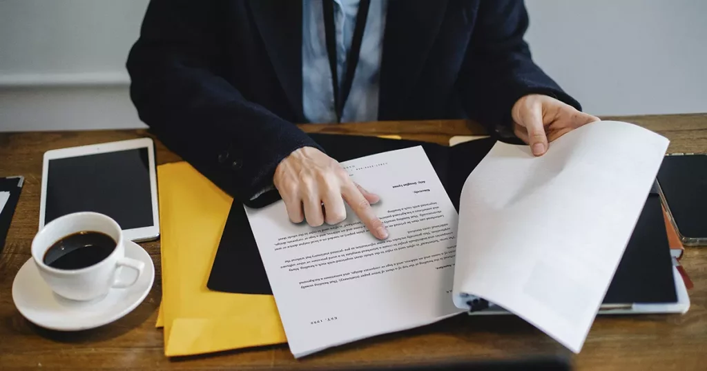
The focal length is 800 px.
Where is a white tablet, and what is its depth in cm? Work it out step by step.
Position in the image: (103, 184)
Edges: (42, 176), (155, 193)
Apparent size = √((155 - 42)² + (193 - 176)²) = 114 px
True size ≈ 14.1 cm
Depth = focal length × true size / apparent size = 800 × 14.1 / 114 = 98.9 cm
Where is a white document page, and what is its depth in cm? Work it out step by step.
Position in the image: (554, 223)
Edges: (462, 306), (634, 125)
Apparent size = √((634 - 462)² + (306 - 125)²) = 250 px
True size ≈ 25.4 cm
Depth = focal length × true size / apparent size = 800 × 25.4 / 250 = 81.3 cm
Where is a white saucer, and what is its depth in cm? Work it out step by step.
Position in the image: (80, 312)
Edges: (16, 306), (150, 286)
Apparent size = √((150 - 16)² + (306 - 286)²) = 135 px
True size ≈ 13.9 cm
Depth = focal length × true size / apparent size = 800 × 13.9 / 135 = 82.4 cm
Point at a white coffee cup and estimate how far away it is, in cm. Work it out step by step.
Position in the image: (91, 274)
Edges: (34, 238), (137, 279)
Apparent size = √((137 - 34)² + (279 - 238)²) = 111 px
True size ≈ 11.0 cm
Depth = focal length × true size / apparent size = 800 × 11.0 / 111 = 79.3 cm
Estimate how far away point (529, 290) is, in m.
0.755
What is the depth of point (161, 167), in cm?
101.3
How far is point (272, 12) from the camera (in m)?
1.079
